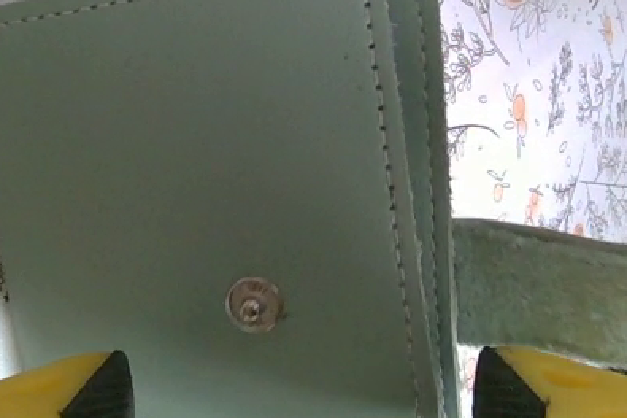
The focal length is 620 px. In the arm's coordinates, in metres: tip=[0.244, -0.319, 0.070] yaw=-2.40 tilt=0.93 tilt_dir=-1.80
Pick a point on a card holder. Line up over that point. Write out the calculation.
Card holder: at (208, 229)
Going straight down, the gripper lands at: (273, 367)
Gap right in the picture ≈ -0.007 m
Gap up in the picture ≈ 0.022 m
Picture right, in the arm's axes = (cos(yaw), sin(yaw)) = (cos(-2.40), sin(-2.40)) = (-0.737, -0.675)
Picture up, in the arm's axes = (-sin(yaw), cos(yaw)) = (0.675, -0.737)
Move = gap right * picture right + gap up * picture up = -0.007 * (-0.737, -0.675) + 0.022 * (0.675, -0.737) = (0.020, -0.011) m
New position = tip + move = (0.244, -0.319) + (0.020, -0.011) = (0.264, -0.330) m
Length of the move = sqrt(0.020^2 + (-0.011)^2) = 0.023 m
Lined up before moving (within 0.02 m)? 0.023 >= 0.02, so no
